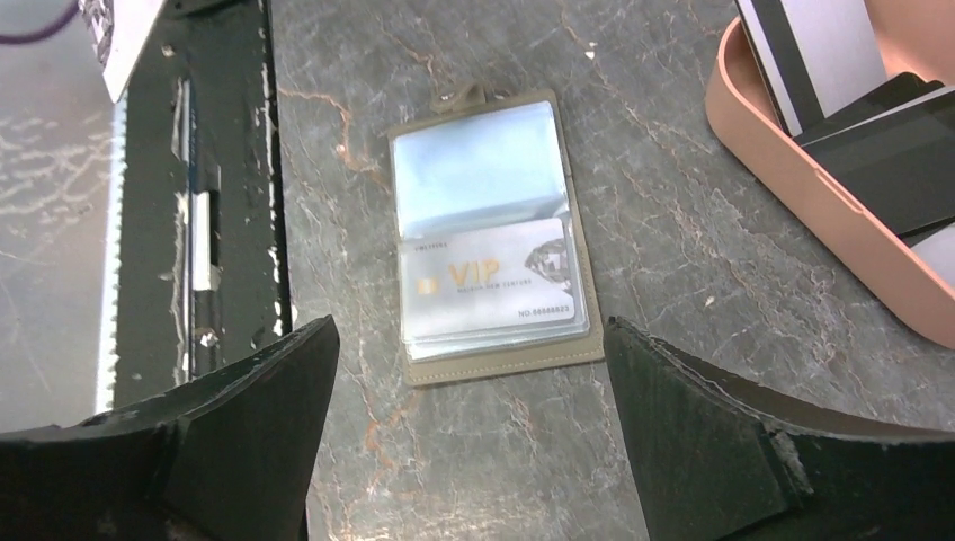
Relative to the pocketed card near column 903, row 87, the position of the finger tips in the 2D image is lower.
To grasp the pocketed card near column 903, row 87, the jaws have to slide right.
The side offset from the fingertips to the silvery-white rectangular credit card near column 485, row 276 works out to 0.3in to the right.
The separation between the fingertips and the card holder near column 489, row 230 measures 4.7in.
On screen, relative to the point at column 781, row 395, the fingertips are higher.
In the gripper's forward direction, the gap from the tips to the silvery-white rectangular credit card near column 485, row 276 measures 3.1in.
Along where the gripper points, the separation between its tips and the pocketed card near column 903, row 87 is 5.6in.
